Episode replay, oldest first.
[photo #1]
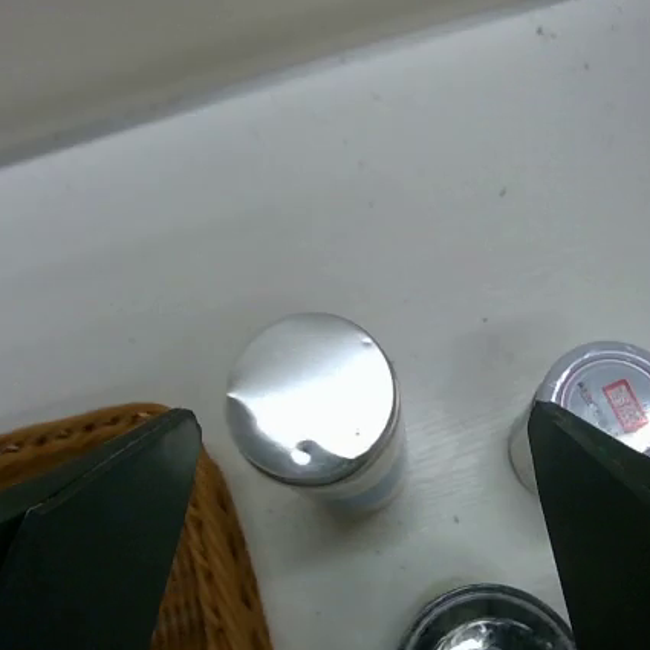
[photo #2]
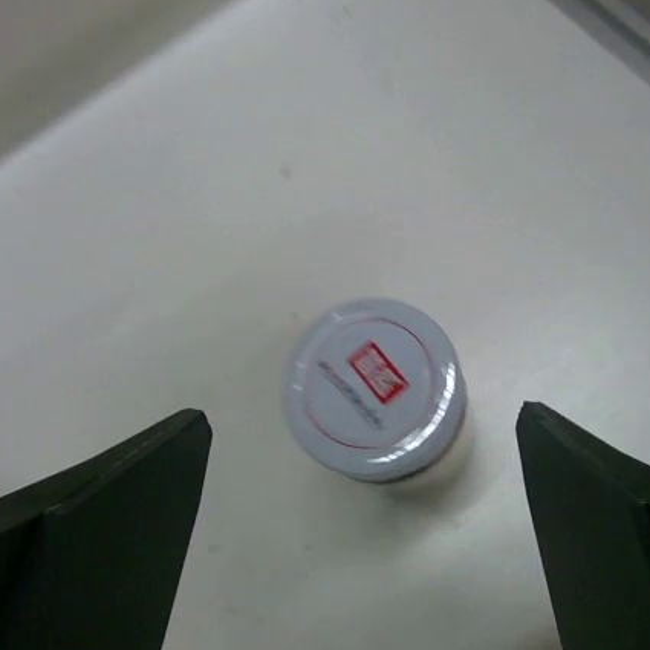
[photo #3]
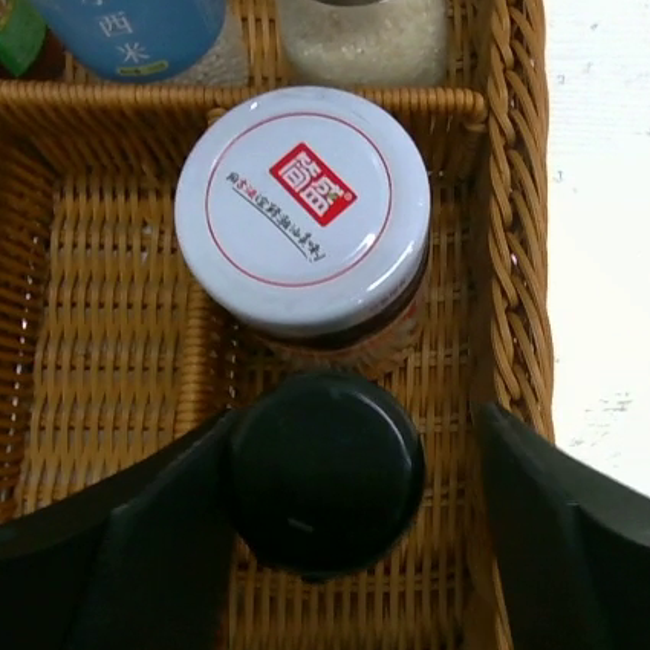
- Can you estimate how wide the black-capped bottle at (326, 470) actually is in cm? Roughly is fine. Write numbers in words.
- four centimetres
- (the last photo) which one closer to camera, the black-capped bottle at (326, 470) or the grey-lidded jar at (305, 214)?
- the black-capped bottle
